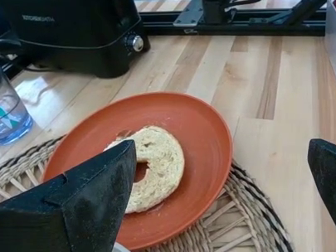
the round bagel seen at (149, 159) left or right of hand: left
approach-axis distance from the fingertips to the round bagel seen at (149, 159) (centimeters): 14.7
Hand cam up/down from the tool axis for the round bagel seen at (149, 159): down
